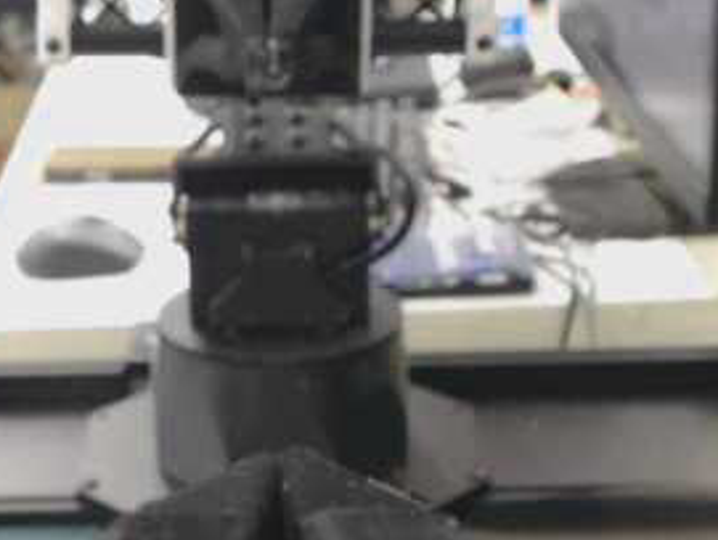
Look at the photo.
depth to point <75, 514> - 81.4 centimetres
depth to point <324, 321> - 78.7 centimetres
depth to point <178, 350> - 79.1 centimetres
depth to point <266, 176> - 75.7 centimetres
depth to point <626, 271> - 132.3 centimetres
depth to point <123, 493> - 81.3 centimetres
